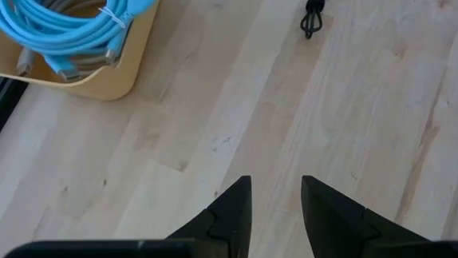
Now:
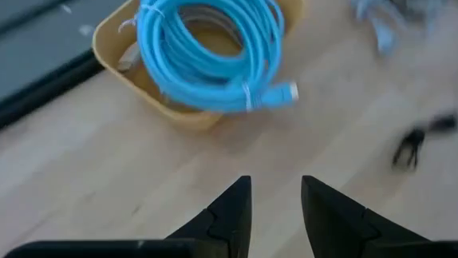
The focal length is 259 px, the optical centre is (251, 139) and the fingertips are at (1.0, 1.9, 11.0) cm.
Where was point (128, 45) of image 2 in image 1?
[17, 51]
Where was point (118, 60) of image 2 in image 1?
[15, 68]
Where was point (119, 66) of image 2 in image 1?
[18, 72]
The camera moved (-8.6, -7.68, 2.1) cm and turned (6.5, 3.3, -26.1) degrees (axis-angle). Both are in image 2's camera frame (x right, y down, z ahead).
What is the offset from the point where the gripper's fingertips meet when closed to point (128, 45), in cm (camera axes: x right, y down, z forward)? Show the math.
Match in image 1: (17, 51)
Lens distortion: small
Corrected for the turn = (17, 51) rotated by (-6.5, -3.3, 26.1) degrees = (60, -17)
Shift in x = 60 - 128 = -68 px
Pixels from centre = 60 - 251 = -191 px
Depth = (focal length · move right - pixels from centre · move ahead) / shift = (259 · (-8.6) - (-191) · 2.1) / (-68) = (-2227.4 - (-401.1)) / (-68) = -1826.3 / (-68) = 26.9 cm
Right of the camera = (x - centre x) · depth / focal length = (128 - 251) · 26.9 / 259 = -12.8 cm
Down from the camera = (y - centre y) · depth / focal length = (45 - 139) · 26.9 / 259 = -9.8 cm
From the fingertips = (right, down, depth) - fingertips = (-12.8, -9.8, 26.9) - (1.0, 1.9, 11.0) = (-13.8, -11.7, 15.9) cm
Between the fingers? no
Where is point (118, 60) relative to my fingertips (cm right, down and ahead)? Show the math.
Match in image 1: (15, 68)
Lens distortion: small
Corrected for the turn = (15, 68) rotated by (-6.5, -3.3, 26.1) degrees = (49, -4)
Shift in x = 49 - 118 = -69 px
Pixels from centre = 49 - 251 = -202 px
Depth = (focal length · move right - pixels from centre · move ahead) / shift = (259 · (-8.6) - (-202) · 2.1) / (-69) = (-2227.4 - (-424.2)) / (-69) = -1803.2 / (-69) = 26.1 cm
Right of the camera = (x - centre x) · depth / focal length = (118 - 251) · 26.1 / 259 = -13.4 cm
Down from the camera = (y - centre y) · depth / focal length = (60 - 139) · 26.1 / 259 = -8.0 cm
From the fingertips = (right, down, depth) - fingertips = (-13.4, -8.0, 26.1) - (1.0, 1.9, 11.0) = (-14.4, -9.9, 15.1) cm
Between the fingers? no
